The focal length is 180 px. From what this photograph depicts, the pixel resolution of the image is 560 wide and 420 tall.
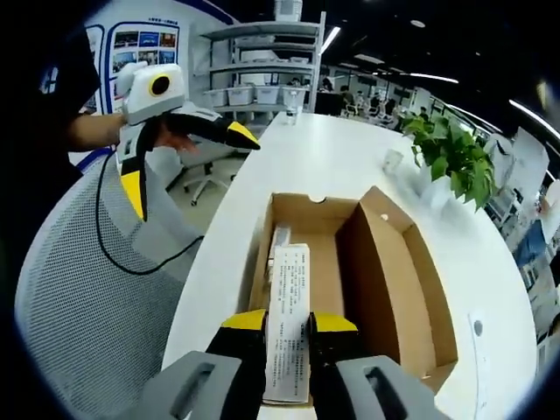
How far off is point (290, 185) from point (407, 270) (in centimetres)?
34.7

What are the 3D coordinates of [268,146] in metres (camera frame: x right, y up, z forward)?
(-0.078, 0.311, 0.686)

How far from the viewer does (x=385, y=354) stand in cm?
14.6

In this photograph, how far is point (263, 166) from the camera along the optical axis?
1.816 feet

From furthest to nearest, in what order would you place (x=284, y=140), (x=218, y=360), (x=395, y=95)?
(x=395, y=95), (x=284, y=140), (x=218, y=360)

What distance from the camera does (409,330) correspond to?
163 millimetres

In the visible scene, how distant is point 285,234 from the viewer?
1.049ft

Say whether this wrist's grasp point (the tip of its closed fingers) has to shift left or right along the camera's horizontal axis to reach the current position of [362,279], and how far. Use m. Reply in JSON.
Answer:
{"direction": "right", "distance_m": 0.097}

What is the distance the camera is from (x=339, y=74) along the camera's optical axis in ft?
13.307

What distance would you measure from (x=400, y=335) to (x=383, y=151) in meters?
0.909

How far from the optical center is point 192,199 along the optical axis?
1599mm

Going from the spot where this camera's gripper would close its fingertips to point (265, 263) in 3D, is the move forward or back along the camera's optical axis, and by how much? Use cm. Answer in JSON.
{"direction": "forward", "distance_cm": 14.1}

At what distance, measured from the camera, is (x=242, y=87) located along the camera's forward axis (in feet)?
5.402

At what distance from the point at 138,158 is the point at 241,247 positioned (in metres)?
0.232

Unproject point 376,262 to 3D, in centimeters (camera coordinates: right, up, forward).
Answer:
(11.6, -5.0, 22.0)

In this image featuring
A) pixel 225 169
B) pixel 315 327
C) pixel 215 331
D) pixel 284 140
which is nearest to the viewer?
pixel 315 327

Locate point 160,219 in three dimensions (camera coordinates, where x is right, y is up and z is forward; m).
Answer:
(-0.207, 0.009, 0.249)

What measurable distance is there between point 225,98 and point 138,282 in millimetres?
2348

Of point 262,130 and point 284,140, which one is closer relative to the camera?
point 284,140

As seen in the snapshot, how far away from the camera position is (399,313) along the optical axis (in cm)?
16.8

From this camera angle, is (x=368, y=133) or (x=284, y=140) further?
(x=368, y=133)

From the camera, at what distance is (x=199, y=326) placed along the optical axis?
0.216m

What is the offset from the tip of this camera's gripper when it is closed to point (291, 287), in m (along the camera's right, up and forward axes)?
(-0.009, 0.013, -0.007)

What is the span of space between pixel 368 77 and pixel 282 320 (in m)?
6.369

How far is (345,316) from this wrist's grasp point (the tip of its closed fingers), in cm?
16.0

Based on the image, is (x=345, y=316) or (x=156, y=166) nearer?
(x=345, y=316)

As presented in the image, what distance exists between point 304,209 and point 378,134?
117.8 centimetres
